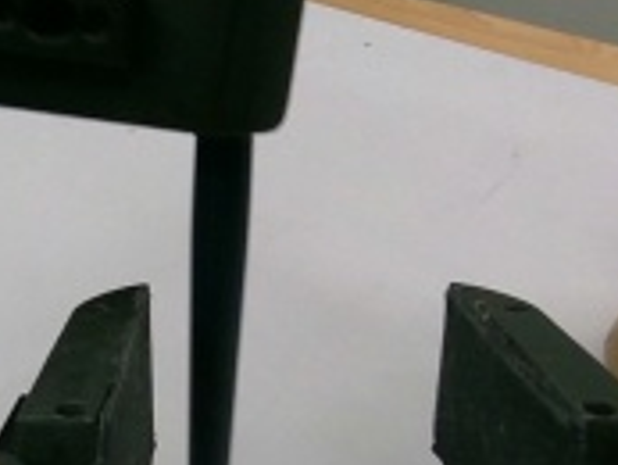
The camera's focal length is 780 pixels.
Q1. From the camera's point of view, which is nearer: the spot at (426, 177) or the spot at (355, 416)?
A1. The spot at (355, 416)

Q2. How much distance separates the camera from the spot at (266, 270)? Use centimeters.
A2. 33.3 cm

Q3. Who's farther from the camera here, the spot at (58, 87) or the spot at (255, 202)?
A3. The spot at (255, 202)

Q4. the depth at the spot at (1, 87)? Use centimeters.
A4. 9.1 cm

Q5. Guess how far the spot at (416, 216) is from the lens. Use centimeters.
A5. 36.1 cm

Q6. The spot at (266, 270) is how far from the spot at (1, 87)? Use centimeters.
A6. 24.5 cm

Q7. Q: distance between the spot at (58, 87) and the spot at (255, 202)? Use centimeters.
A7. 28.7 cm

